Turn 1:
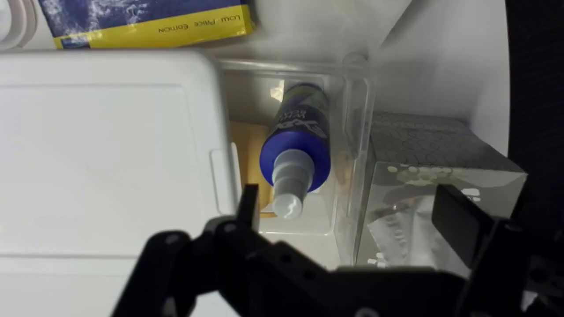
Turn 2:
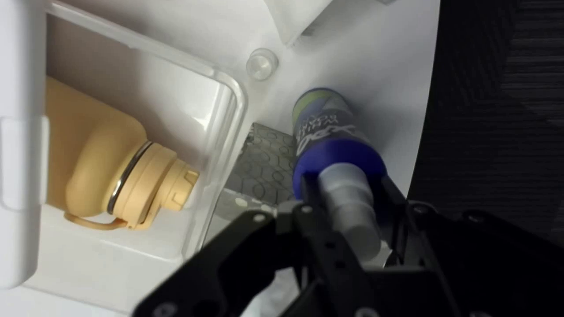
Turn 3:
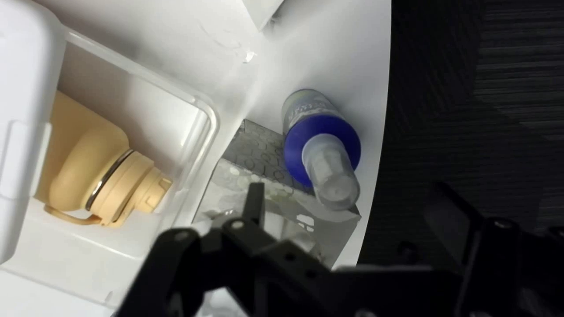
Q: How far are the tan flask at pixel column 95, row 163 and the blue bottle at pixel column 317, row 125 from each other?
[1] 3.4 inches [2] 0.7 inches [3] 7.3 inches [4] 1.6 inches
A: [3]
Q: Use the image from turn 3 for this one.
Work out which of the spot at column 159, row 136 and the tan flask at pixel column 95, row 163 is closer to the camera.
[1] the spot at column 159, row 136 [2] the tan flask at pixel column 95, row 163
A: [2]
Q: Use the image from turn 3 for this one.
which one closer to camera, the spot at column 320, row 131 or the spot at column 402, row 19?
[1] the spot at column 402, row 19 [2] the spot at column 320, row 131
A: [2]
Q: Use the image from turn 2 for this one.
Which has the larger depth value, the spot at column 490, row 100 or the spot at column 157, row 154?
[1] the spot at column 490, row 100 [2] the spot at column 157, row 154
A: [1]
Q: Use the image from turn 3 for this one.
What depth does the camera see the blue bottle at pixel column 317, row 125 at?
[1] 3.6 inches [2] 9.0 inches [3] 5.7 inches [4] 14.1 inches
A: [2]
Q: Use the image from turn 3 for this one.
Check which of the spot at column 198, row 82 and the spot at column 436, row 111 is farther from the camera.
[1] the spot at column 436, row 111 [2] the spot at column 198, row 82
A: [1]
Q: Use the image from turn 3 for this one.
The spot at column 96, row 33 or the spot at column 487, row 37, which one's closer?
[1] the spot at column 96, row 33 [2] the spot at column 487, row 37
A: [1]
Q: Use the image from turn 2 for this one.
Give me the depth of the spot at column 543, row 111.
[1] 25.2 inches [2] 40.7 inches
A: [2]
